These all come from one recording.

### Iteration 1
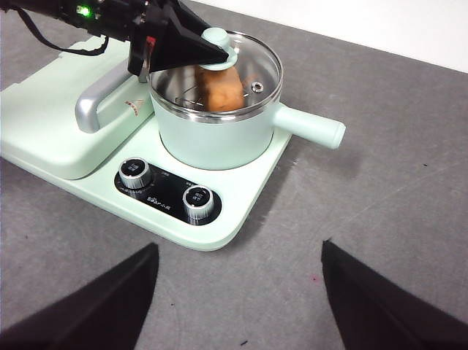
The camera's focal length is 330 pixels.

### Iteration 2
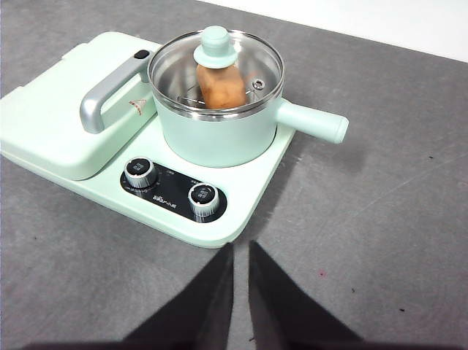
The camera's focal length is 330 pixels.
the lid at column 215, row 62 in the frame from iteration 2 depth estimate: 355mm
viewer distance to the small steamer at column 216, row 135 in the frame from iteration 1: 355mm
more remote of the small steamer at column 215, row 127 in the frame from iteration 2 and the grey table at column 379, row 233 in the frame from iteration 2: The grey table
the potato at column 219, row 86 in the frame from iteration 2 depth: 375mm
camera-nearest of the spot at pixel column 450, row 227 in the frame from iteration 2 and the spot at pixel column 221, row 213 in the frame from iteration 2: The spot at pixel column 221, row 213 in the frame from iteration 2
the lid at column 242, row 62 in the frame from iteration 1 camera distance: 403mm
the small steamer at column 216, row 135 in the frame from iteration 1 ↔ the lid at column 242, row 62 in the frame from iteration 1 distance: 110mm
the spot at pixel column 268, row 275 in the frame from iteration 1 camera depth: 381mm
